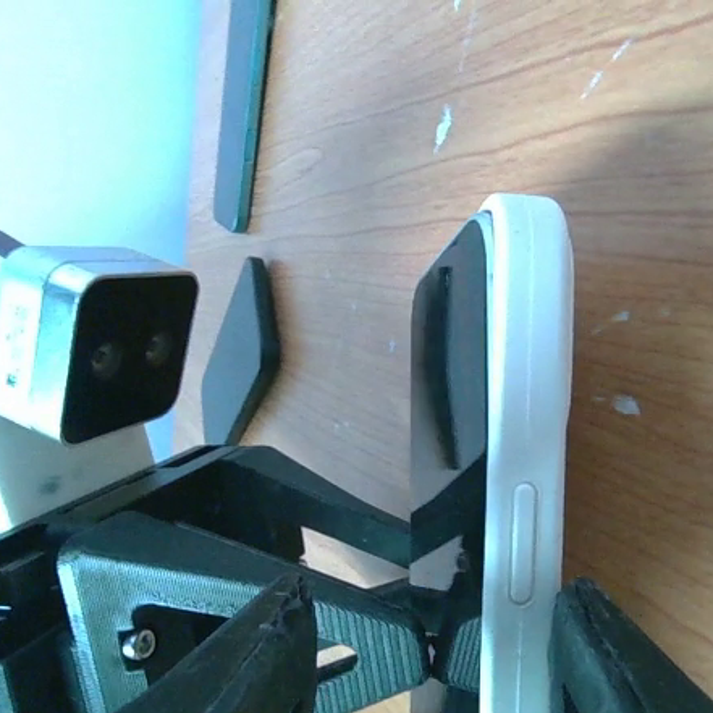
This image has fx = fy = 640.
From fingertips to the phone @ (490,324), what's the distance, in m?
Roughly 0.043 m.

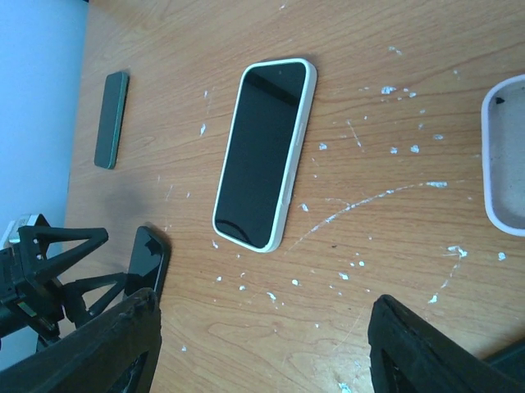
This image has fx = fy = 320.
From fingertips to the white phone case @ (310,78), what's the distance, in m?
Roughly 0.184 m.

